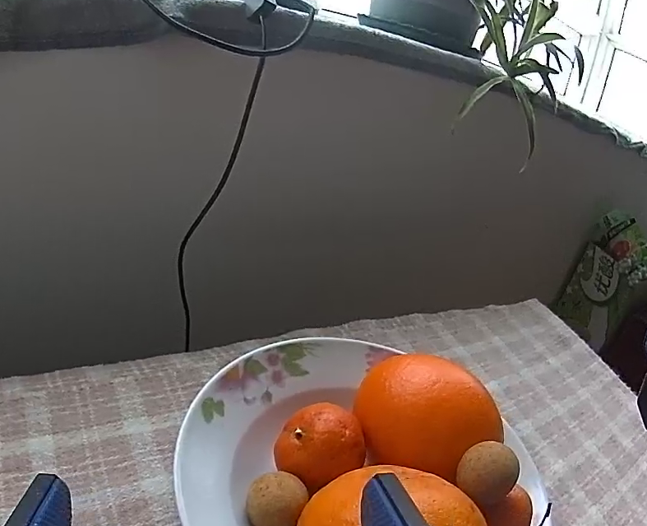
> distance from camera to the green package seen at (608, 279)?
75.3 cm from the camera.
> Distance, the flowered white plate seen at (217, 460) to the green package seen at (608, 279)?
76.9 cm or so.
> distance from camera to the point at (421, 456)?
The depth is 19.9 cm.
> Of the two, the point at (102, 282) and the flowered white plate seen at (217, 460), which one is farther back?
the point at (102, 282)
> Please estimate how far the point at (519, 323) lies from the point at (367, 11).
The distance is about 37.0 cm.
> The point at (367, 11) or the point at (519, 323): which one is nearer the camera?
Should be the point at (519, 323).
